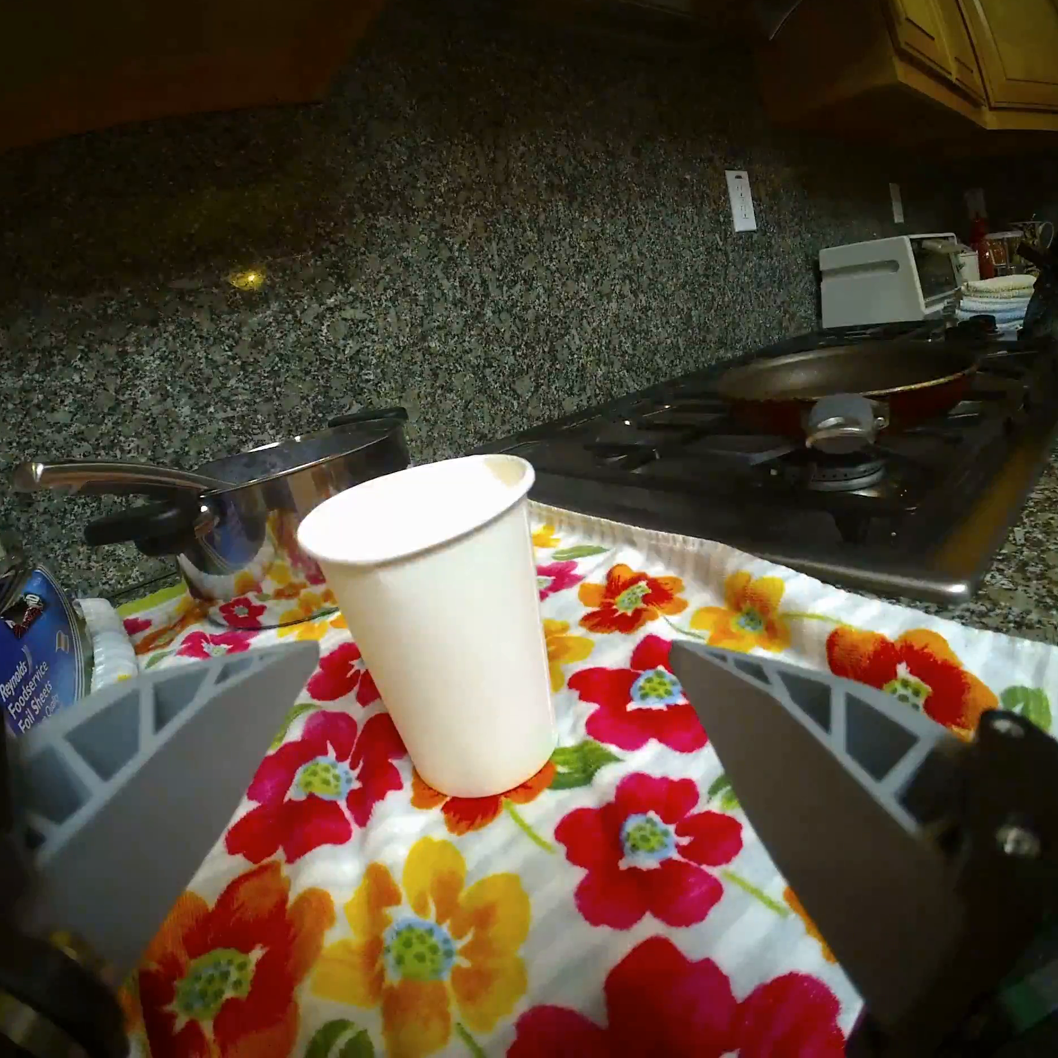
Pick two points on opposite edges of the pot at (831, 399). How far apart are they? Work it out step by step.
True span ≈ 16.2 cm
Edge pixels: (737, 416), (971, 376)
Span in pixels = √((971 - 737)² + (416 - 376)²) = 237 px
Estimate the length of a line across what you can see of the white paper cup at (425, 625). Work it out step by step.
True span ≈ 12.2 cm
Edge pixels: (412, 467), (439, 790)
Span in pixels = √((439 - 412)² + (790 - 467)²) = 324 px
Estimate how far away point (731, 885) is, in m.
0.14
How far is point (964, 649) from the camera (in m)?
0.18
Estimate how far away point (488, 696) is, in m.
0.17
